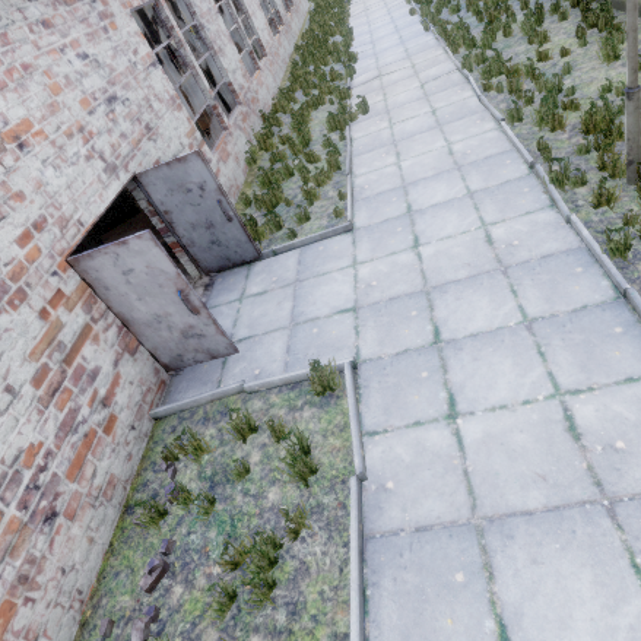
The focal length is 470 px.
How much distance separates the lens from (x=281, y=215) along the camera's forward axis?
944 centimetres

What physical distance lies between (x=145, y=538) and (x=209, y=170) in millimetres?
5042

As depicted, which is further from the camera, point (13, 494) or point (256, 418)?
point (256, 418)

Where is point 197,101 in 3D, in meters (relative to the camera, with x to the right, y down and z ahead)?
(-5.71, -10.28, 20.92)

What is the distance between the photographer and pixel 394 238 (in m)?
7.30

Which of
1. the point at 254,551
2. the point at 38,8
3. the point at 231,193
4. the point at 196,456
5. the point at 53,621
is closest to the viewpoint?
the point at 254,551

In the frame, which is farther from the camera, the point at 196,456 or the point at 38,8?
the point at 38,8

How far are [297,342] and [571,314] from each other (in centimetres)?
340

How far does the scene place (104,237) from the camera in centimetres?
1232

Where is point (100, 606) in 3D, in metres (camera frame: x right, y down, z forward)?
(-2.14, 2.75, 4.95)

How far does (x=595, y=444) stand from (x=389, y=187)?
228 inches

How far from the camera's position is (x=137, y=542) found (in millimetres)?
5288

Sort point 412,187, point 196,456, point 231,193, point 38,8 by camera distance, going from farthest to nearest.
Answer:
1. point 231,193
2. point 412,187
3. point 38,8
4. point 196,456

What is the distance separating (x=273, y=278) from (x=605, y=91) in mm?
6771

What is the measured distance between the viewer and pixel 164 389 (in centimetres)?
687

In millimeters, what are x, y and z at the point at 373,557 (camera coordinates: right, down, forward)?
(454, 1976, 4206)

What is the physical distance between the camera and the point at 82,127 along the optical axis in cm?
641

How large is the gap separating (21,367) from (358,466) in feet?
11.5

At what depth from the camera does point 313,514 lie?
469 centimetres

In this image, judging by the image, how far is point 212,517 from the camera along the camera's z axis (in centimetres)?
512

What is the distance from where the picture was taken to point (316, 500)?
15.7 feet

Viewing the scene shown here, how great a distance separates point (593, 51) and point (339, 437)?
9.78 metres

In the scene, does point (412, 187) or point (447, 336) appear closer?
point (447, 336)
